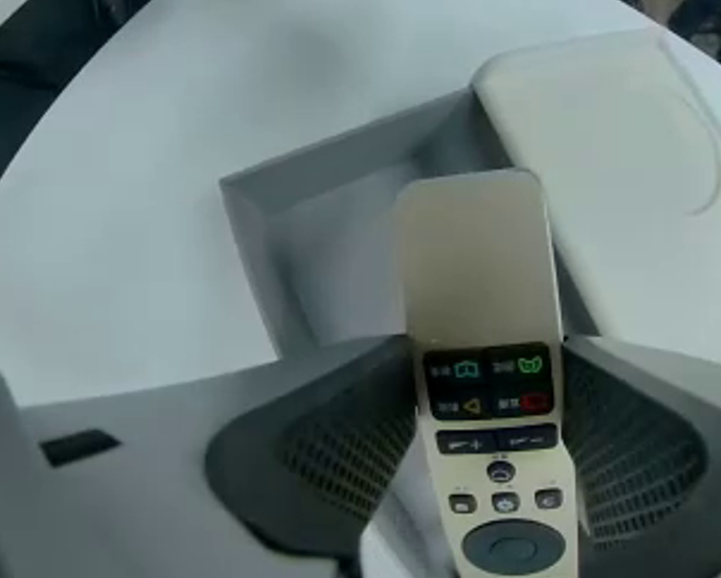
Q1. camera to the spot at pixel <151, 130> distance pls
Round it.
A1. 23 centimeters.

Q2. So how far away from us is the remote at <488, 395> in this picture? Round it.
A2. 10 centimeters.

Q3. dist the spot at pixel <185, 144> to the remote at <488, 395>? Round it.
A3. 23 centimeters.

Q4. closer to camera: the spot at pixel <531, 328> or the spot at pixel <165, 132>?
A4. The spot at pixel <531, 328>.

